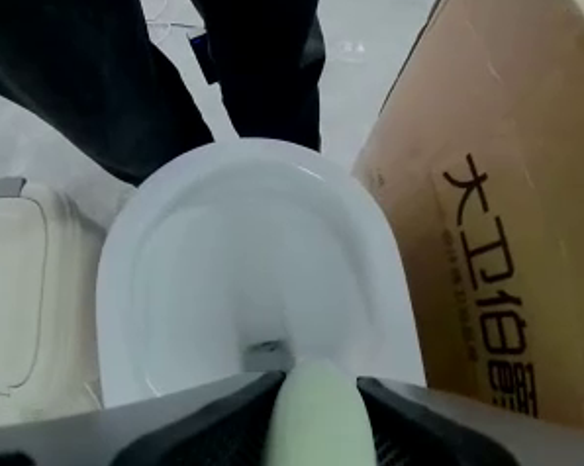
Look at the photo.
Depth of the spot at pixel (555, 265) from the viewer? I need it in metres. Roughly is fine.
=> 0.22 m
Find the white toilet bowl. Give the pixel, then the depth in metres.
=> (238, 265), 0.46 m
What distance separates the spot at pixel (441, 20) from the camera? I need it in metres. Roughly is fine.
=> 0.33 m
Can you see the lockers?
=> No
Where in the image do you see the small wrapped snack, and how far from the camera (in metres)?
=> No small wrapped snack in this image
